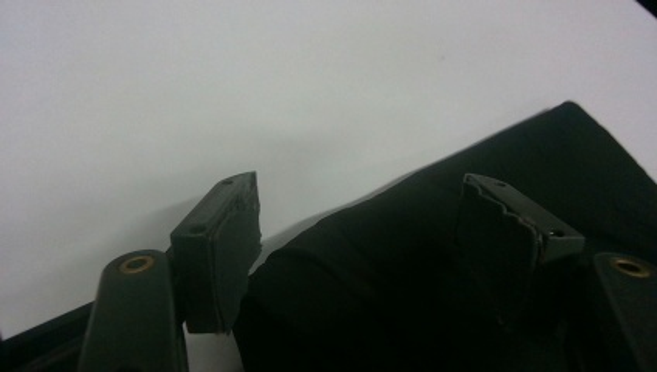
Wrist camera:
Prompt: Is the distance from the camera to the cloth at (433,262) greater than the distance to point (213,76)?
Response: no

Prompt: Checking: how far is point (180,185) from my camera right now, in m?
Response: 0.125 meters

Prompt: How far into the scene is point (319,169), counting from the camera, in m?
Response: 0.145 meters

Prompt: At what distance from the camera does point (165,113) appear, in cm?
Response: 13.8 centimeters

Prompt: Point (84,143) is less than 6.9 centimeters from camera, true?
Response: no

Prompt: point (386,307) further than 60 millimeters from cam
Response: yes

